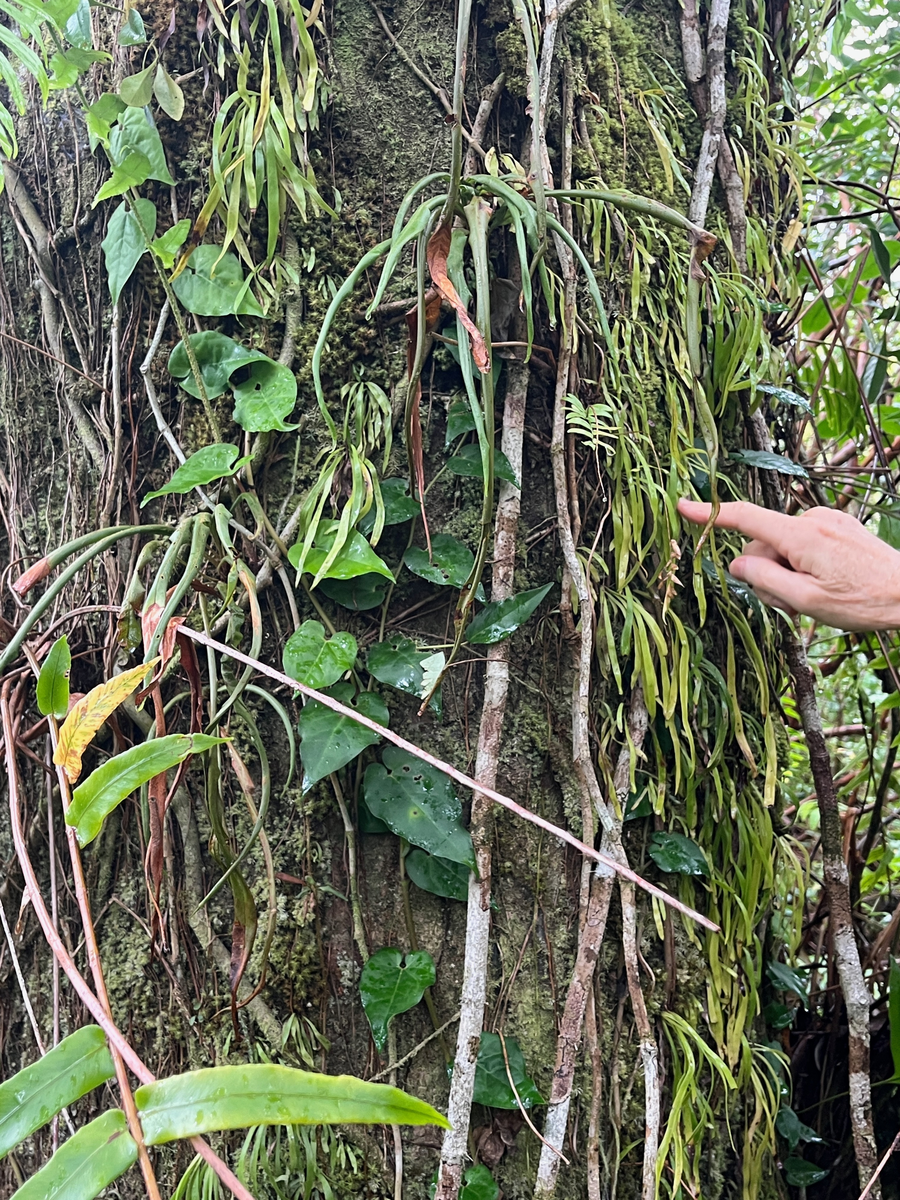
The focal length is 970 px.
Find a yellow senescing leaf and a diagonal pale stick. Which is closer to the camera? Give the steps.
Yellow senescing leaf: pixel (94, 717), depth ~ 66.6 cm
Diagonal pale stick: pixel (454, 774), depth ~ 56.1 cm
Compare the depths: 56.1 < 66.6
Answer: diagonal pale stick
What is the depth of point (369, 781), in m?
0.86
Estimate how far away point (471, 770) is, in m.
0.90
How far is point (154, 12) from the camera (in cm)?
94.2
